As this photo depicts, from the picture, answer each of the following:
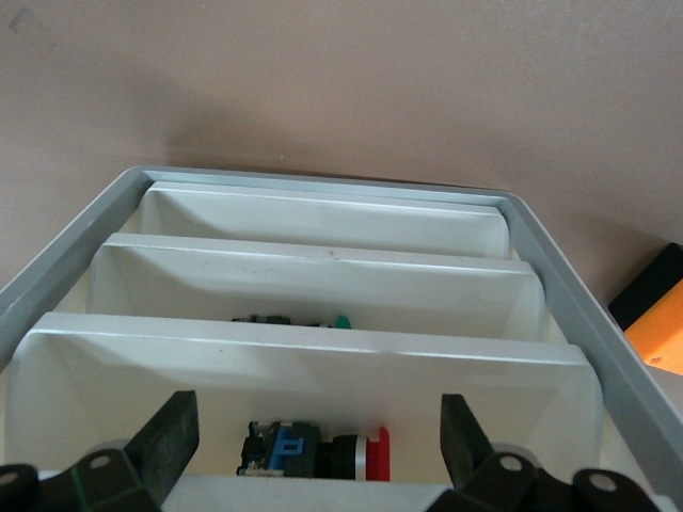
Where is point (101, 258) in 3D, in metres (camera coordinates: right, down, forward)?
(-0.136, -0.001, 0.230)

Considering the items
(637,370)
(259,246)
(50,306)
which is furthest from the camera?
(259,246)

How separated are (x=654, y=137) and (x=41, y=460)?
400 millimetres

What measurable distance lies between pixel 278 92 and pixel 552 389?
237 millimetres

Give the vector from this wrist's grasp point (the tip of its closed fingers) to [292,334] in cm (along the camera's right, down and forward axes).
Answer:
(-1.3, -2.9, 2.4)

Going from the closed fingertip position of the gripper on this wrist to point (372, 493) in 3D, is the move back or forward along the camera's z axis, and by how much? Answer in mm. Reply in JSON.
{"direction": "back", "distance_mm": 26}

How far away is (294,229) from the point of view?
30.7 cm

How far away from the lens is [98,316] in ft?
0.61

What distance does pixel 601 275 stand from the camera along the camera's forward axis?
0.35 meters

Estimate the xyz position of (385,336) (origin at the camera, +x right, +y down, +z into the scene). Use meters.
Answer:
(0.019, 0.035, 0.191)

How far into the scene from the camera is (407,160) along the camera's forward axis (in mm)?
297

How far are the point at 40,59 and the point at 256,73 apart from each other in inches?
5.57

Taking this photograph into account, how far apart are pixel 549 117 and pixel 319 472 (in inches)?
10.25

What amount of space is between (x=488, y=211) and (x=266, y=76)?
177 mm

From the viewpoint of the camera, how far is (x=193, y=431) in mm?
148

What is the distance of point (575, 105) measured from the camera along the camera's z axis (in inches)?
10.57

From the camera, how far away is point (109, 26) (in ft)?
0.83

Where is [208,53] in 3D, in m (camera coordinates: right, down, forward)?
(-0.086, -0.131, 0.261)

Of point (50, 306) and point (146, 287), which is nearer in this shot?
point (50, 306)

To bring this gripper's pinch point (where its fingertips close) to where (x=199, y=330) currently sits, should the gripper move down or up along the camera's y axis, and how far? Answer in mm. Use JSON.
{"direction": "up", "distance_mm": 31}

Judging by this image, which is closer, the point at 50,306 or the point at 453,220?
the point at 50,306

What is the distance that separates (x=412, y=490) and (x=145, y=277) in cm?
19.4

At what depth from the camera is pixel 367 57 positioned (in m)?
0.26

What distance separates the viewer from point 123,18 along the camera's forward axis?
0.824 ft

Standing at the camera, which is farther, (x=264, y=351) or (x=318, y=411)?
(x=318, y=411)

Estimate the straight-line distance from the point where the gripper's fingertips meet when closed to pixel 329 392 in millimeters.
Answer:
40

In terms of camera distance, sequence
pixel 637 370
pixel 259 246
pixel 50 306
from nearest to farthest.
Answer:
pixel 637 370 < pixel 50 306 < pixel 259 246
